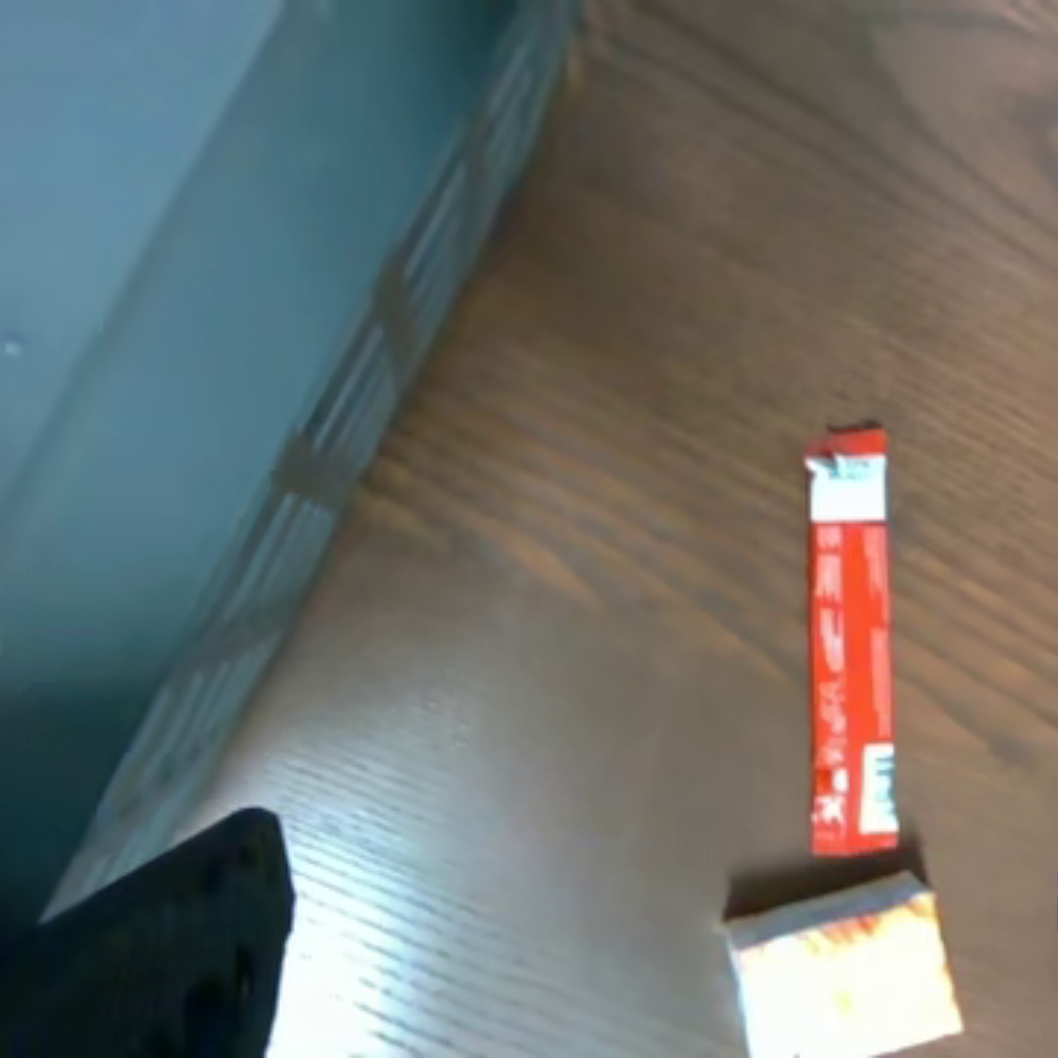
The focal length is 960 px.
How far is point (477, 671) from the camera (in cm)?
34.0
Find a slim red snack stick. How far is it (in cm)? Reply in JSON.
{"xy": [847, 459], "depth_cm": 36.1}
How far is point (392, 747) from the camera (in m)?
0.333
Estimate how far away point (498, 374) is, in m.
0.348
